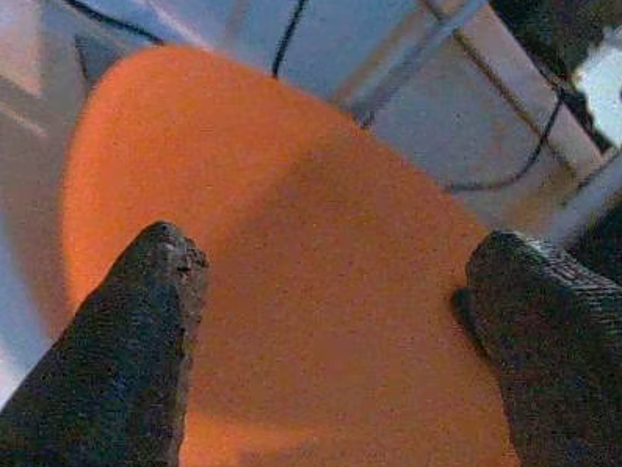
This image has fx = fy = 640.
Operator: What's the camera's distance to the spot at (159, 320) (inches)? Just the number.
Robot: 3
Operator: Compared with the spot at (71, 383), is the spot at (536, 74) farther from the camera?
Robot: Yep.
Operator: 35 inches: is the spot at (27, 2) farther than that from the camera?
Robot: Nope.
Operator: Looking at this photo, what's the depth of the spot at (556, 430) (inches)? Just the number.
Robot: 3
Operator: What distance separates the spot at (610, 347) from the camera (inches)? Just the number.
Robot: 3
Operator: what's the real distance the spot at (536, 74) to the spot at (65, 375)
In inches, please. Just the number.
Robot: 25
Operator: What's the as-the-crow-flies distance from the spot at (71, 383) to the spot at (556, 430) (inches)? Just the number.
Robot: 2
